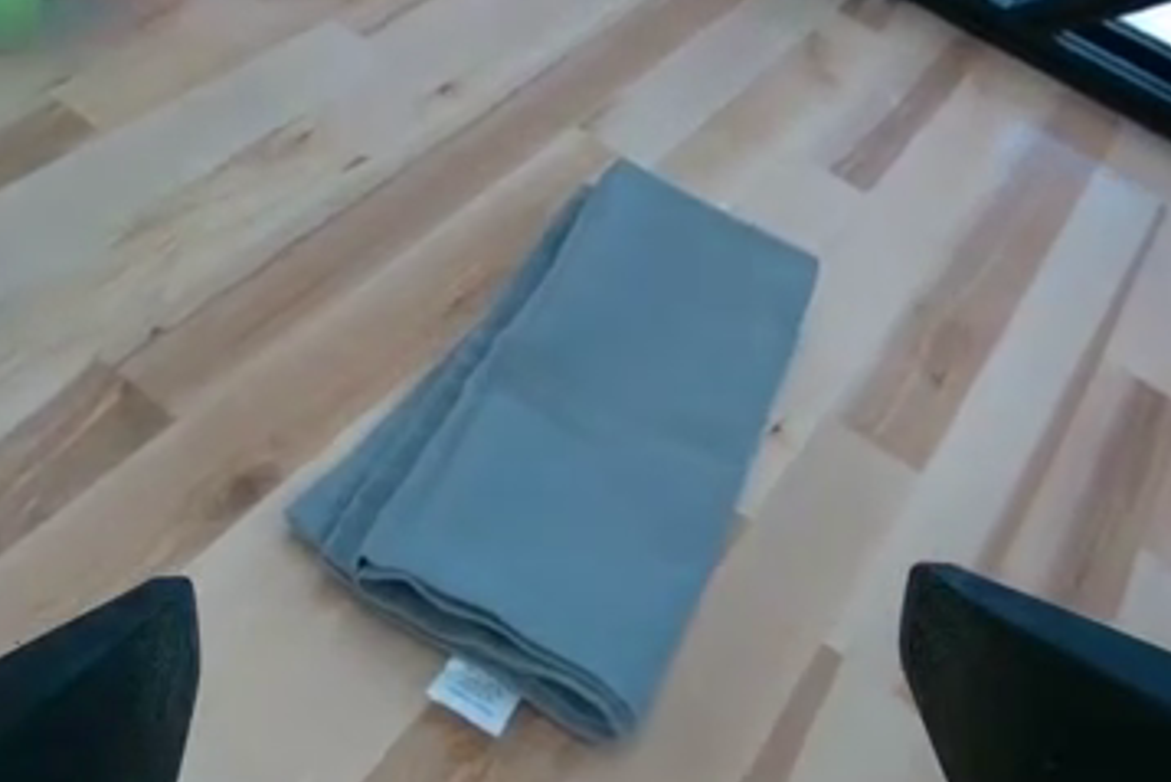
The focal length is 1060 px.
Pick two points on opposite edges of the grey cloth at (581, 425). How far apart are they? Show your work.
Real size: about 12.0 cm
Opposite edges: (456, 347), (731, 519)
Apparent size = sqrt((731 - 456)^2 + (519 - 347)^2) = 324 px
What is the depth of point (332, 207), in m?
0.455
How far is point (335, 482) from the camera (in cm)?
36.7
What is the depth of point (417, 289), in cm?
43.5
